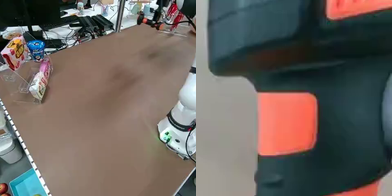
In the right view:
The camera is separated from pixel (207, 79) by 525 millimeters.
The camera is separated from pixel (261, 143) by 120 millimeters.
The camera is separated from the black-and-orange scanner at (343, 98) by 107 millimeters.
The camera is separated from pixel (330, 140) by 109 millimeters.
